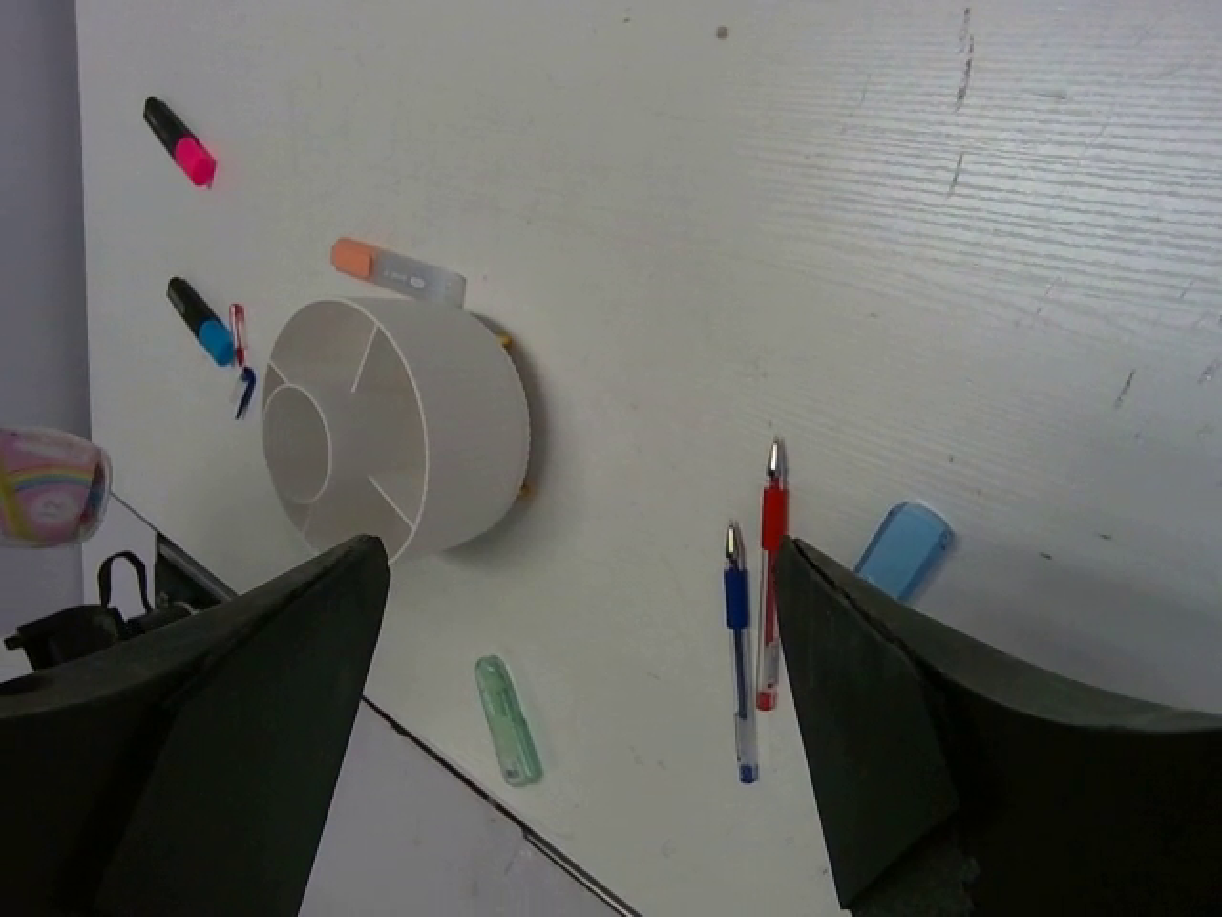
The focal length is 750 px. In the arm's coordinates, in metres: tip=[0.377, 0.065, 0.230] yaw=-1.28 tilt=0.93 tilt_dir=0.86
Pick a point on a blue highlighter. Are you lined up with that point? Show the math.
Blue highlighter: pixel (913, 535)
Where the gripper would land if it went straight down: (891, 451)
Error right in the image ≈ 0.014 m
Error up in the image ≈ -0.033 m
Image right, in the arm's axes = (cos(yaw), sin(yaw)) = (cos(-1.28), sin(-1.28)) = (0.287, -0.958)
Image up, in the arm's axes = (-sin(yaw), cos(yaw)) = (0.958, 0.287)
Move = error right × image right + error up × image up = 0.014 × (0.287, -0.958) + (-0.033) × (0.958, 0.287) = (-0.028, -0.023) m
New position = tip + move = (0.377, 0.065) + (-0.028, -0.023) = (0.349, 0.042) m
Length of the move = √((-0.028)² + (-0.023)²) = 0.036 m
Lined up (within 0.02 m)? 0.036 ≥ 0.02, so no
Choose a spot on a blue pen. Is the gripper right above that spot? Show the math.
Blue pen: pixel (736, 574)
Where the gripper would land if it went straight down: (891, 451)
Error right in the image ≈ -0.071 m
Error up in the image ≈ -0.066 m
Image right, in the arm's axes = (cos(yaw), sin(yaw)) = (cos(-1.28), sin(-1.28)) = (0.287, -0.958)
Image up, in the arm's axes = (-sin(yaw), cos(yaw)) = (0.958, 0.287)
Move = error right × image right + error up × image up = -0.071 × (0.287, -0.958) + (-0.066) × (0.958, 0.287) = (-0.084, 0.049) m
New position = tip + move = (0.377, 0.065) + (-0.084, 0.049) = (0.293, 0.114) m
Length of the move = √((-0.084)² + 0.049²) = 0.097 m
Lined up (within 0.02 m)? 0.097 ≥ 0.02, so no
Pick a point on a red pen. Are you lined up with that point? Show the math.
Red pen: pixel (774, 514)
Where the gripper would land if it went straight down: (891, 451)
Error right in the image ≈ -0.051 m
Error up in the image ≈ -0.034 m
Image right, in the arm's axes = (cos(yaw), sin(yaw)) = (cos(-1.28), sin(-1.28)) = (0.287, -0.958)
Image up, in the arm's axes = (-sin(yaw), cos(yaw)) = (0.958, 0.287)
Move = error right × image right + error up × image up = -0.051 × (0.287, -0.958) + (-0.034) × (0.958, 0.287) = (-0.047, 0.039) m
New position = tip + move = (0.377, 0.065) + (-0.047, 0.039) = (0.330, 0.104) m
Length of the move = √((-0.047)² + 0.039²) = 0.061 m
Lined up (within 0.02 m)? 0.061 ≥ 0.02, so no
